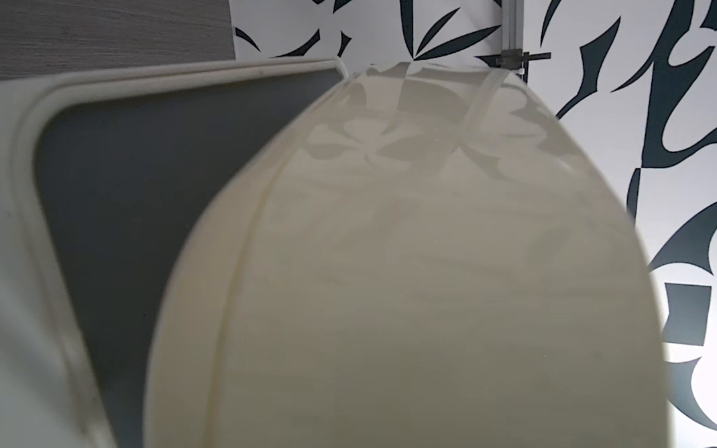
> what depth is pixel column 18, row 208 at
3.4 in, roughly.
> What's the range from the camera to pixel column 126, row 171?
The camera is 4.2 in from pixel column 126, row 171.
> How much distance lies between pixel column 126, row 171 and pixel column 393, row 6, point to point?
Just about 28.0 in.
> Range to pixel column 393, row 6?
I'd say 28.8 in.
